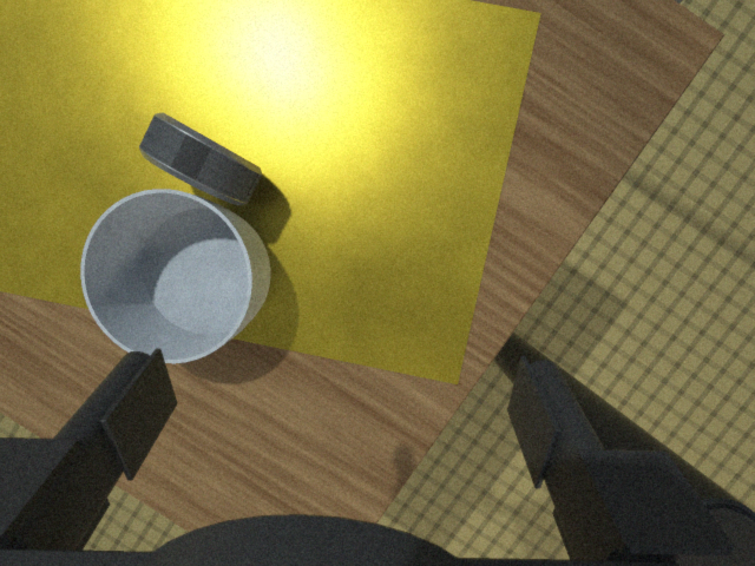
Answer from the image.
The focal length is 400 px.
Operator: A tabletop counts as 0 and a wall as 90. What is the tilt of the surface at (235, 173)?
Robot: 59 deg
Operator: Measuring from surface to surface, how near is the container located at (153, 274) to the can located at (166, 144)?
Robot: 0.6 centimetres
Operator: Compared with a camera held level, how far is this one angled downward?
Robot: 84 deg
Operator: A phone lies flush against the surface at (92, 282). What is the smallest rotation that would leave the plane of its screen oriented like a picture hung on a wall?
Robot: 2 deg
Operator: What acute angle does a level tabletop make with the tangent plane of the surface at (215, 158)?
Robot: 35 deg
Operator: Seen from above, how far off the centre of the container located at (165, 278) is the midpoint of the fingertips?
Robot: 15.8 centimetres
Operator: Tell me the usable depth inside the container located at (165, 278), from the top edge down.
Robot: 6.3 centimetres
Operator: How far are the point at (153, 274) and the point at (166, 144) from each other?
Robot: 14.1 centimetres
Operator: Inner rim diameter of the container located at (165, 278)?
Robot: 12.7 centimetres
